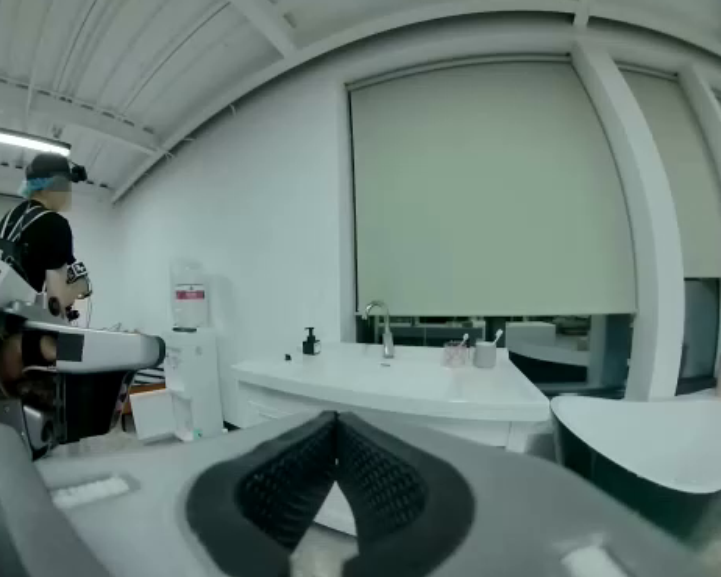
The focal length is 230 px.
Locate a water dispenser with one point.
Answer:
[191,356]

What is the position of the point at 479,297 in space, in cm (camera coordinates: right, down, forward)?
(61.7, 4.1, 117.1)

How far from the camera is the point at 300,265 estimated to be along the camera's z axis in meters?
1.316

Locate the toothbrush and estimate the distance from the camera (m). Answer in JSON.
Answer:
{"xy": [500, 332], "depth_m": 0.835}

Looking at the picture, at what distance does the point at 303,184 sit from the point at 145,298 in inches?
91.40

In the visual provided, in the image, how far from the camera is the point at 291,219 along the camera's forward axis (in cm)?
135.4

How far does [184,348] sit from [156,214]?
1848mm

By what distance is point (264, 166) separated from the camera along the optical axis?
1.459m

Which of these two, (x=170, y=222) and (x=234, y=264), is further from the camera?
(x=170, y=222)

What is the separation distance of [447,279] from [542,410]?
0.827 m

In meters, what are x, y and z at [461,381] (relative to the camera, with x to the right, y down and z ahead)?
(0.345, 0.309, 0.744)

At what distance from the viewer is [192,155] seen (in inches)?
72.31

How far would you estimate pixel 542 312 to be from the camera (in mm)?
1061

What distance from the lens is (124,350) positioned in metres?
0.115

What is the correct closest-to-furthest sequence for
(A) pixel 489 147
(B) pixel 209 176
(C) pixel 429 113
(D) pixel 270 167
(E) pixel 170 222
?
(A) pixel 489 147, (C) pixel 429 113, (D) pixel 270 167, (B) pixel 209 176, (E) pixel 170 222

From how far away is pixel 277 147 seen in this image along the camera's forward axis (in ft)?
4.696

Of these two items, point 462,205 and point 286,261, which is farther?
point 286,261

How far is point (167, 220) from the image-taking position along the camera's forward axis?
191.9 centimetres

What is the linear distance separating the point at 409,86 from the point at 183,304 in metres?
2.141
